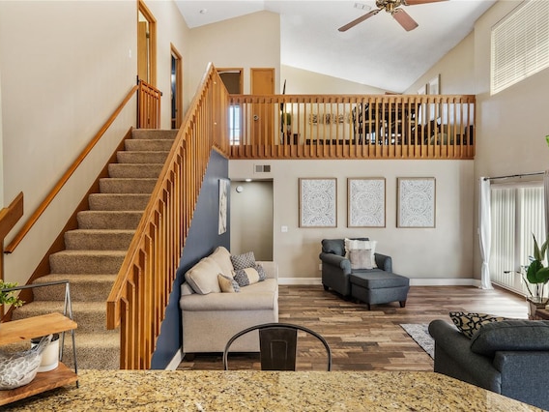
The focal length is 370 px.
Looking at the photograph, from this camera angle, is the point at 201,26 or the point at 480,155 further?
the point at 201,26

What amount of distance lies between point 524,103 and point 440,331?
448 cm

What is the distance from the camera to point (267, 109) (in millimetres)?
7342

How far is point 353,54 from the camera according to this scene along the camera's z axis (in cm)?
951

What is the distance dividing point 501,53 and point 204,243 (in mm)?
5791

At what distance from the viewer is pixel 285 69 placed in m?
11.6

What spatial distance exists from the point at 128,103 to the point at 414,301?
17.8 feet

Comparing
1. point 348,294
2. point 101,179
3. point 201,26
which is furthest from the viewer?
point 201,26

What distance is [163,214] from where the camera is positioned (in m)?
2.94

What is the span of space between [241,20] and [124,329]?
26.5 ft

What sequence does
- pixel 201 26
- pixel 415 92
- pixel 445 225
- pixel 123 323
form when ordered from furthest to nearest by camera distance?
pixel 415 92 → pixel 201 26 → pixel 445 225 → pixel 123 323

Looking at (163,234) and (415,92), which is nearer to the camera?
(163,234)

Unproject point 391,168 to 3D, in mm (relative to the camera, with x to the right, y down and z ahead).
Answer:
(2288, -724, 7226)

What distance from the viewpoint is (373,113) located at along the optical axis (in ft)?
25.3

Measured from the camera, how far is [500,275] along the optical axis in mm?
6490

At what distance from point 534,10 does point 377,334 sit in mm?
5099

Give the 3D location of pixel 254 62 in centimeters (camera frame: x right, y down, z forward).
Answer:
(-46, -333, 865)

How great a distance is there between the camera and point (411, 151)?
23.5ft

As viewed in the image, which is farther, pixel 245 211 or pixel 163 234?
pixel 245 211

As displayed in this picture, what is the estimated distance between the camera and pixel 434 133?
23.3ft

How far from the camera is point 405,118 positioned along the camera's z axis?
7270 millimetres

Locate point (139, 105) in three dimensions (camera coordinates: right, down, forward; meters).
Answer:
(-2.15, -1.60, 5.96)

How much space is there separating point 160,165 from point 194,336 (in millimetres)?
2159
